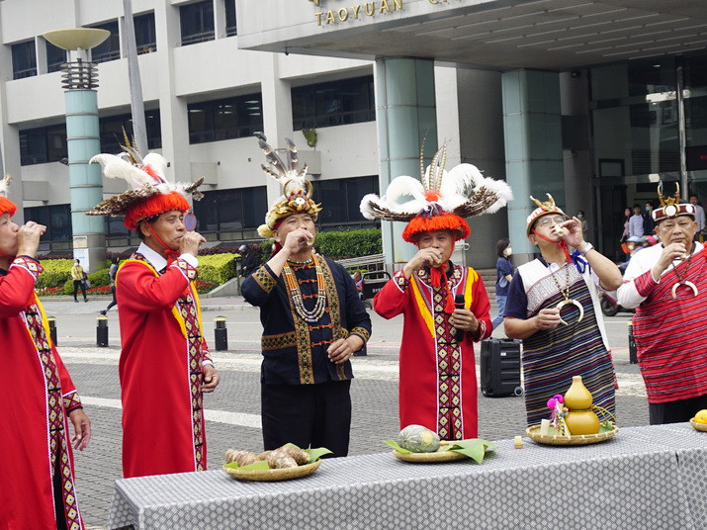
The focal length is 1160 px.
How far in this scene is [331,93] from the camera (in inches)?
1555

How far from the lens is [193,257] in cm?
553

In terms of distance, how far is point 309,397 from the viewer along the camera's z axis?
6.14 m

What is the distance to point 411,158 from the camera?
95.7 ft

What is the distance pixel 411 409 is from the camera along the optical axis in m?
6.44

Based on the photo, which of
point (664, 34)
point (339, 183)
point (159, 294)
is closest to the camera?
point (159, 294)

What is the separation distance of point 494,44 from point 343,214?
12938 mm

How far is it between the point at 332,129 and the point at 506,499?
35314 mm

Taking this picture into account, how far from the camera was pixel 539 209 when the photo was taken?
20.4ft

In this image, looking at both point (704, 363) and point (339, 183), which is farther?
point (339, 183)

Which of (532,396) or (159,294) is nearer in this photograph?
(159,294)

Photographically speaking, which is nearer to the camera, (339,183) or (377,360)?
(377,360)

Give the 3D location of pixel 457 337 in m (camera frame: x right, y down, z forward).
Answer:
(0.58, 0.41, 6.44)

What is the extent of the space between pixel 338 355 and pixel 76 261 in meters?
36.6

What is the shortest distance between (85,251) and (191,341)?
3753cm

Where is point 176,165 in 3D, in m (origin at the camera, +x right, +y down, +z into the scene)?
(-6.45, -3.62, 42.59)

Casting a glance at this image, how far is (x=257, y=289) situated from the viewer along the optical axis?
6.00 m

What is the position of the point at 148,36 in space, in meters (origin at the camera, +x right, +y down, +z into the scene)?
(-7.73, -8.65, 44.27)

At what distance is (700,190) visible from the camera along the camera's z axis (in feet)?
104

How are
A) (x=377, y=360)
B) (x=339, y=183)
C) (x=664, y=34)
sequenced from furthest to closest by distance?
1. (x=339, y=183)
2. (x=664, y=34)
3. (x=377, y=360)

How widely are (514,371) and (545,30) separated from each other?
584 inches

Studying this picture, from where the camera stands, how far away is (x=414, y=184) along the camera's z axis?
6770mm

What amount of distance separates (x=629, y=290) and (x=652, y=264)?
0.24 metres
